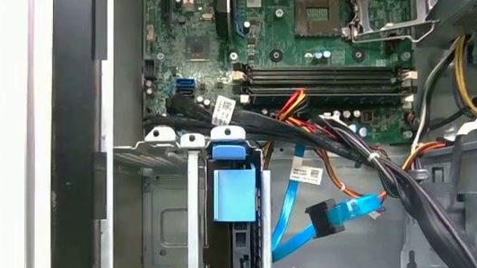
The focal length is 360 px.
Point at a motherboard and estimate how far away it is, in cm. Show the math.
Position in the image: (247, 32)
Opposite edges: (145, 52), (411, 52)
Size in the image = 411 - 145 = 266 px
Real size: about 24.2 cm
Distance from the camera = focal length * real size / size in the image = 360 * 24.2 / 266 = 32.8 cm
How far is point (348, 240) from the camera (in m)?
0.34
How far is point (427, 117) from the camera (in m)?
0.32
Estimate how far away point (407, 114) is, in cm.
31.5
